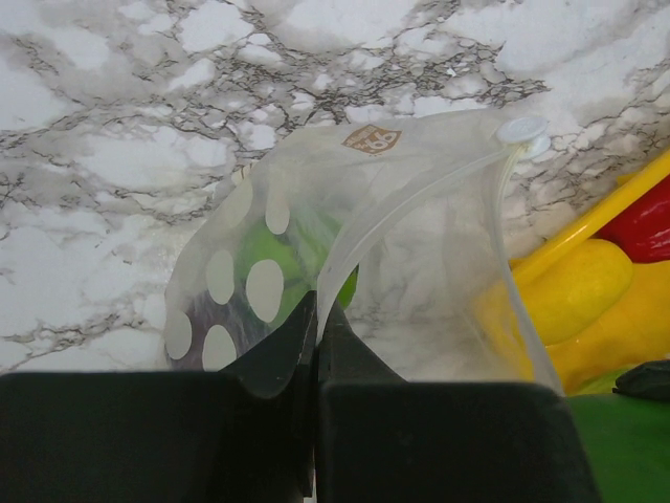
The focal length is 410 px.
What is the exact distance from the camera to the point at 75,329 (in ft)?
1.018

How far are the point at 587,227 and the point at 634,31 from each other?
0.726 feet

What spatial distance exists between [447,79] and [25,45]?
0.338m

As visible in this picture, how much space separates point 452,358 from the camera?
0.342 meters

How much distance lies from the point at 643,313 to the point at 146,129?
450 mm

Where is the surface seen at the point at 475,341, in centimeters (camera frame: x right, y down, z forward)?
(11.6, 7.1, 34.4)

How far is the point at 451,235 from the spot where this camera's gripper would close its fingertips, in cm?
22.4

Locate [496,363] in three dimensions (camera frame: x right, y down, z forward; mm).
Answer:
(131, 88, 336)

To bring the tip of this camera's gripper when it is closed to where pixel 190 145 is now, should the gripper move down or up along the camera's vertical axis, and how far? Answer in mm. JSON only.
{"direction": "up", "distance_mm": 107}

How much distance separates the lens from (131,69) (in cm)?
32.2

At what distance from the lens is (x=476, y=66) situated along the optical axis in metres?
0.354

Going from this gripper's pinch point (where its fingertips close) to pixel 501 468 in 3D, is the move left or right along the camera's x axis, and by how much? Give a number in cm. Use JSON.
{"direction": "right", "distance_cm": 1.8}

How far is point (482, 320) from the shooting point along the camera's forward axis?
13.19 inches

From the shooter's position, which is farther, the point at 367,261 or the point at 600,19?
the point at 600,19

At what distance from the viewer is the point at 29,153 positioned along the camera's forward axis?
31.1 centimetres

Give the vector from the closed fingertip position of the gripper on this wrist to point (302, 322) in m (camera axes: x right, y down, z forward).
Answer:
(-0.003, -0.001, -0.036)

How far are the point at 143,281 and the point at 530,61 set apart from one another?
1.236 ft

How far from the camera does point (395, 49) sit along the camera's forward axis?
34.6 centimetres

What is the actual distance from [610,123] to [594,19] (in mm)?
96

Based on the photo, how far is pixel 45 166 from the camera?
312 mm

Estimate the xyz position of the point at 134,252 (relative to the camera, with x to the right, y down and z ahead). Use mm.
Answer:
(-158, -3, 317)

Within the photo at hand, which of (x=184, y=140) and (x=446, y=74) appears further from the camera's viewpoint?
(x=446, y=74)

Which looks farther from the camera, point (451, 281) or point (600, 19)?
point (600, 19)

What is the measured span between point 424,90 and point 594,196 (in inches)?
7.01

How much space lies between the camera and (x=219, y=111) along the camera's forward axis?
1.077 feet
